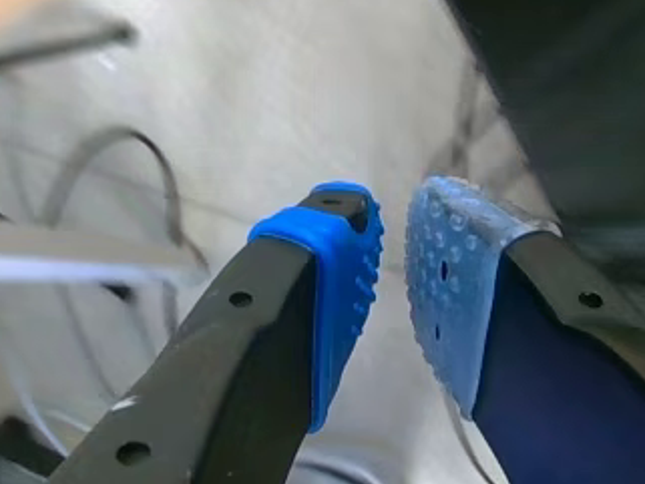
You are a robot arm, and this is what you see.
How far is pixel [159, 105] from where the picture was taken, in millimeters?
997 millimeters
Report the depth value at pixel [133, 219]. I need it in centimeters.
99.6 centimeters
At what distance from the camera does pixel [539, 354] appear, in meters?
0.089 meters
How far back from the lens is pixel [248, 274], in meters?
0.095 meters
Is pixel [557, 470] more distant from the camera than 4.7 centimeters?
yes
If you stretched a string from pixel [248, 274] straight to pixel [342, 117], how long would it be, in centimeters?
85.6 centimeters
